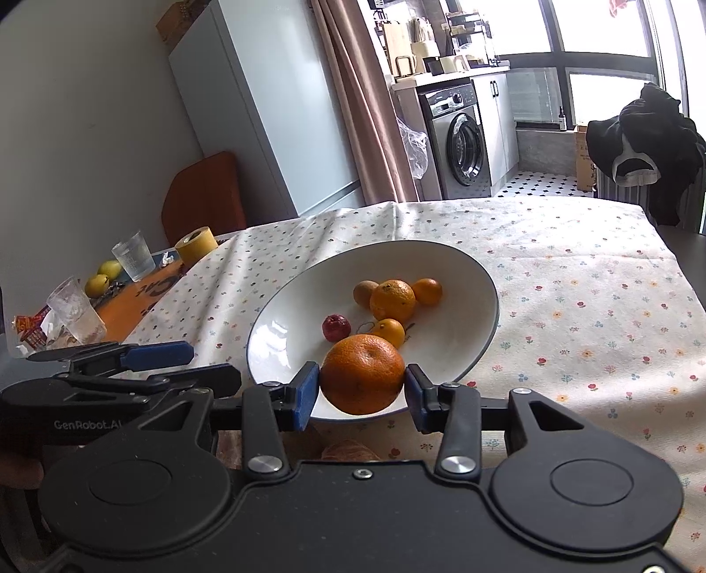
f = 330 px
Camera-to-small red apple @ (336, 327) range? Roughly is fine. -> 11 inches
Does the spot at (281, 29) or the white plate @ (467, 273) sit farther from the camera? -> the spot at (281, 29)
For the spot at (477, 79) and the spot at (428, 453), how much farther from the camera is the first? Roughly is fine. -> 60 inches
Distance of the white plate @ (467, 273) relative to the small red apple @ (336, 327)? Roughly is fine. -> 5 inches
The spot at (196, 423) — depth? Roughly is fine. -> 3 inches
